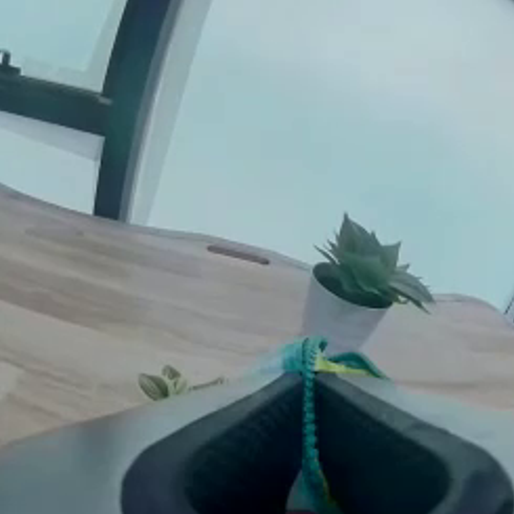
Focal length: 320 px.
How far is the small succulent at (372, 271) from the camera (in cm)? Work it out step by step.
True span ≈ 12.8 cm
Endpoints: (328, 247), (424, 301)
Apparent span = √((424 - 328)² + (301 - 247)²) = 110 px
Distance = focal length × true span / apparent span = 320 × 12.8 / 110 = 37.2 cm
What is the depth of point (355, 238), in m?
0.397
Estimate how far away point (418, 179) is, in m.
1.010
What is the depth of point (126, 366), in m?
0.269
